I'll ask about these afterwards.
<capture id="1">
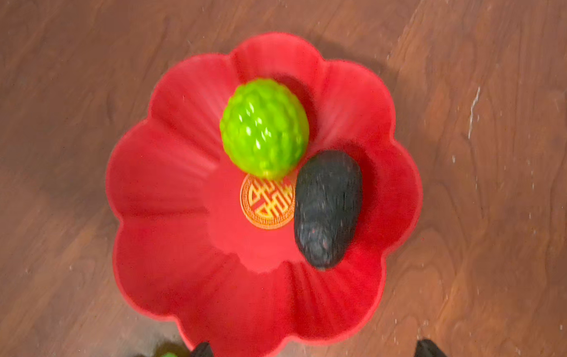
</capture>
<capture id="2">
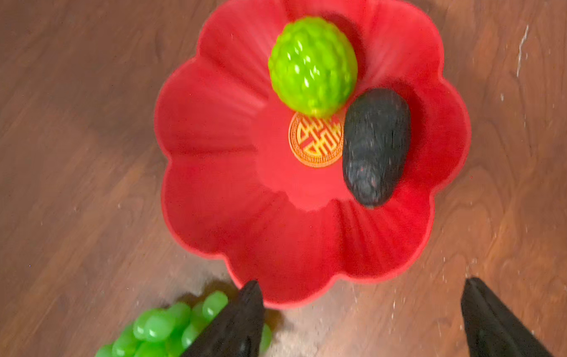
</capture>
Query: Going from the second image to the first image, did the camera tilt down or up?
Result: up
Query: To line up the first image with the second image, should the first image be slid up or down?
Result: up
